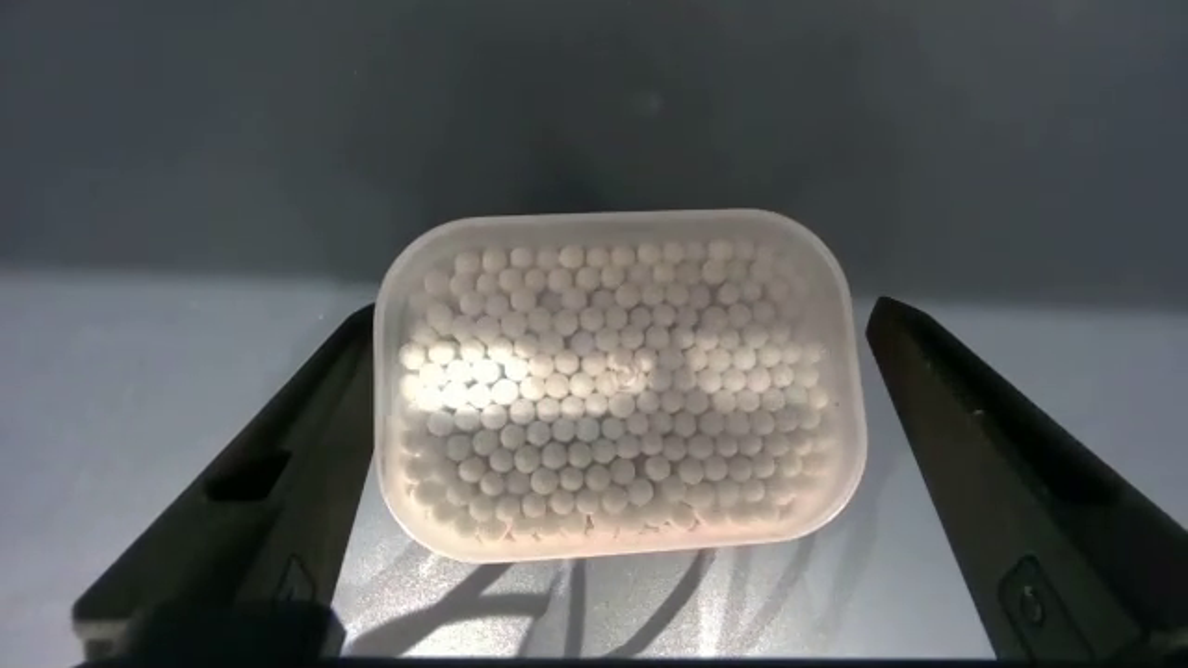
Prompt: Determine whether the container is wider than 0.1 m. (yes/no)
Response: no

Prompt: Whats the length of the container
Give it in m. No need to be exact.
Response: roughly 0.09 m

